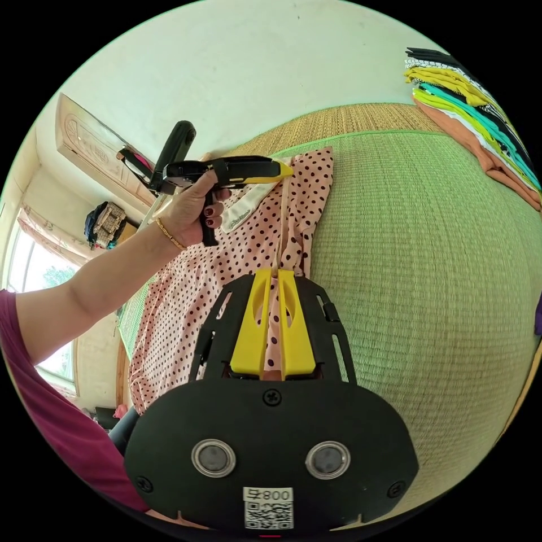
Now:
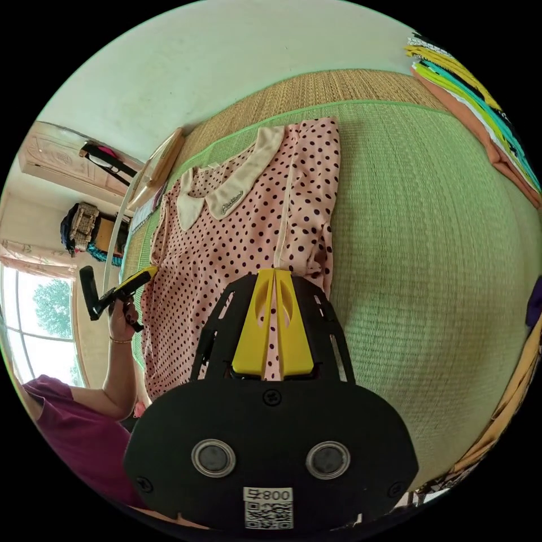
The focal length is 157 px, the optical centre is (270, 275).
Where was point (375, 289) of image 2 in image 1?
[353, 295]
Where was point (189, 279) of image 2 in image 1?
[192, 281]
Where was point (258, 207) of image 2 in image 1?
[259, 222]
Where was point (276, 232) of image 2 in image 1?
[270, 244]
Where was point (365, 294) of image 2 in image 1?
[343, 300]
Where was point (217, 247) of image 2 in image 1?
[220, 255]
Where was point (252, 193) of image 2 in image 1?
[256, 212]
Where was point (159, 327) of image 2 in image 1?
[156, 324]
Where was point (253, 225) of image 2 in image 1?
[253, 237]
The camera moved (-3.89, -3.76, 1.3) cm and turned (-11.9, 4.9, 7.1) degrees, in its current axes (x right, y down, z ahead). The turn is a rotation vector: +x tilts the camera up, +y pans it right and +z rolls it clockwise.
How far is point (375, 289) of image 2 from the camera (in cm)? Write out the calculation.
Same point in image 1: (353, 295)
Lens distortion: too large to triangulate
Estimated depth ≈ 15.3 cm
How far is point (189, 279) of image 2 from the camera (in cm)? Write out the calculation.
Same point in image 1: (192, 281)
Lens distortion: too large to triangulate
Estimated depth ≈ 30.0 cm
